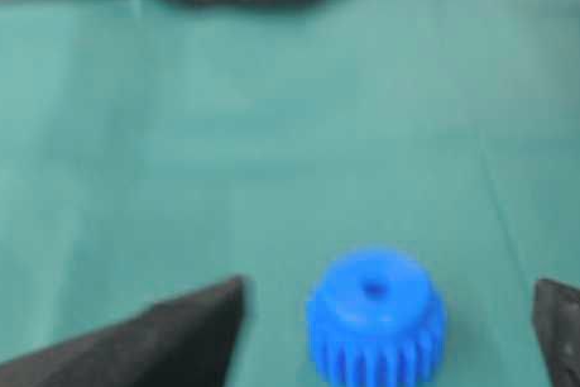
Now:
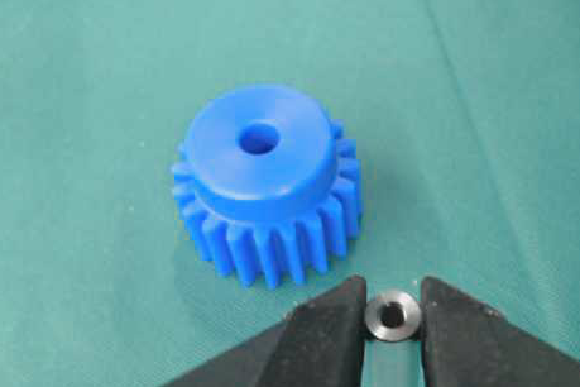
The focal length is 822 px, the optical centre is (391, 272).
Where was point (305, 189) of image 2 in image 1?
[408, 321]
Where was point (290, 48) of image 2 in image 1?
[390, 229]
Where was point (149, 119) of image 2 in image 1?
[281, 272]
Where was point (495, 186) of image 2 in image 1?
hidden
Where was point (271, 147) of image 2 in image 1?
[384, 290]
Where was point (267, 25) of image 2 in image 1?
[373, 212]
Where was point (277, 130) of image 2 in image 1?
[389, 279]
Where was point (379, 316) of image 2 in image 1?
moved
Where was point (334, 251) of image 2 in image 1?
[421, 376]
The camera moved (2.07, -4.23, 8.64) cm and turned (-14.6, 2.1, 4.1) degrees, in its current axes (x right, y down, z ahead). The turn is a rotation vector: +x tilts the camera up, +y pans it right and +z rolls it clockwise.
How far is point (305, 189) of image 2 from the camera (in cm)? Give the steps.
Match in image 1: (408, 321)
Lens distortion: small
Without the rotation = (408, 321) rotated by (14.6, -2.1, -4.1) degrees = (374, 109)
Parallax in y = 109 - 189 = -80 px
Pixels from centre = 109 - 272 = -163 px
Depth = (focal length * move down - pixels from centre * move ahead) / parallax = (822 * (-4.23) - (-163) * 8.64) / (-80) = (-3477.06 - (-1408.32)) / (-80) = -2068.74 / (-80) = 25.9 cm
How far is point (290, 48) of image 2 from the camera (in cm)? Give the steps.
Match in image 1: (390, 229)
Lens distortion: small
Without the rotation = (390, 229) rotated by (14.6, -2.1, -4.1) degrees = (348, 13)
Parallax in x = 348 - 290 = 58 px
Pixels from centre = 348 - 391 = -43 px
Depth = (focal length * move right - pixels from centre * move ahead) / parallax = (822 * 2.07 - (-43) * 8.64) / 58 = (1701.54 - (-371.52)) / 58 = 2073.06 / 58 = 35.7 cm
